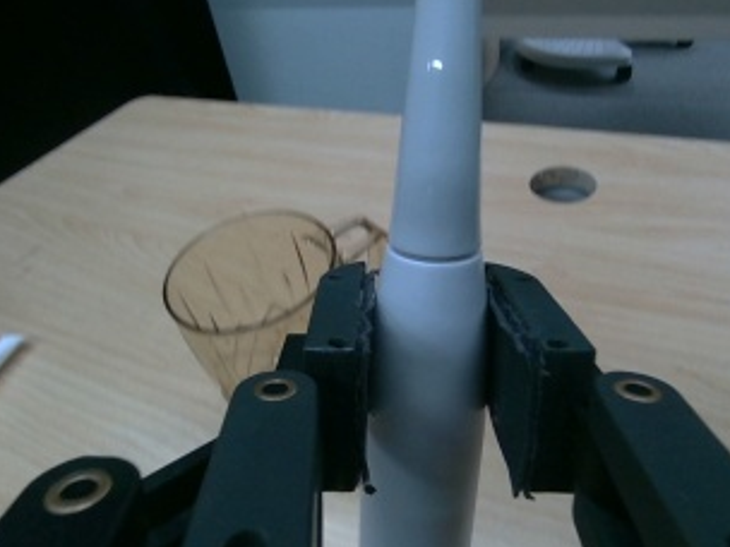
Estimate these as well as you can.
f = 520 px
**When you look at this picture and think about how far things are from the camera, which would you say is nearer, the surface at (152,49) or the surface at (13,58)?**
surface at (13,58)

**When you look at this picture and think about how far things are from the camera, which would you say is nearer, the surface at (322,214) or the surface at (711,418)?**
surface at (711,418)

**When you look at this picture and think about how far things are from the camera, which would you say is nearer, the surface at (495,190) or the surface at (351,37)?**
surface at (495,190)

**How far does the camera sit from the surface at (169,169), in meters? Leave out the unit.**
0.526

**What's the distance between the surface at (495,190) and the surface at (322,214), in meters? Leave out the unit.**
0.138

